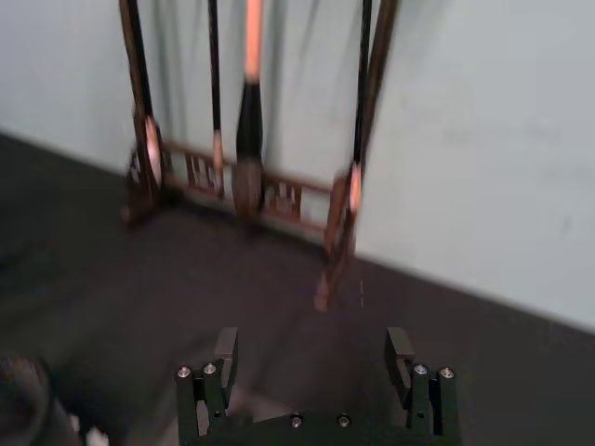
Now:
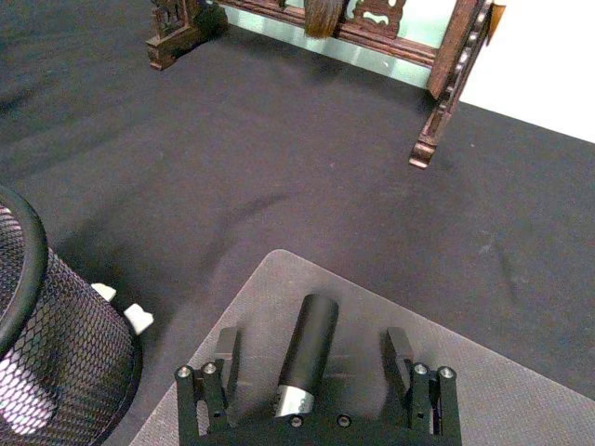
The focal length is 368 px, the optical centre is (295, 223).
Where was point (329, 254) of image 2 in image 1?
[251, 378]
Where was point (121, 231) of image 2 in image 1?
[88, 368]
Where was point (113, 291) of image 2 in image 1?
[78, 418]
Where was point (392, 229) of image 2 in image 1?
[299, 357]
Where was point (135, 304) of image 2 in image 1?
[94, 426]
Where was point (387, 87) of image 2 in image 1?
[300, 247]
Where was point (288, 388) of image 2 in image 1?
out of view
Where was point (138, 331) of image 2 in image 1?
out of view
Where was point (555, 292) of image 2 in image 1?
hidden
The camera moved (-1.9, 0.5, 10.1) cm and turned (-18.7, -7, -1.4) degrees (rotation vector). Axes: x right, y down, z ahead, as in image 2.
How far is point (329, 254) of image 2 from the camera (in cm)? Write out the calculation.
Match in image 1: (251, 378)
Lens distortion: small
Corrected for the turn = (251, 378) rotated by (18.7, 7, 1.4) degrees = (296, 248)
Parallax in x = 296 − 329 = -33 px
Pixels from centre = 296 − 295 = 1 px
Depth = (focal length × move right − pixels from centre × move ahead) / parallax = (368 × (-1.9) − 1 × 10.1) / (-33) = (-699.2 − 10.1) / (-33) = -709.3 / (-33) = 21.5 cm
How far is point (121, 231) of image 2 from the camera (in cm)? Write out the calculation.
Match in image 1: (88, 368)
Lens distortion: small
Corrected for the turn = (88, 368) rotated by (18.7, 7, 1.4) degrees = (153, 233)
Parallax in x = 153 − 121 = 32 px
Pixels from centre = 153 − 295 = -142 px
Depth = (focal length × move right − pixels from centre × move ahead) / parallax = (368 × (-1.9) − (-142) × 10.1) / 32 = (-699.2 − (-1434.2)) / 32 = 735 / 32 = 23.0 cm
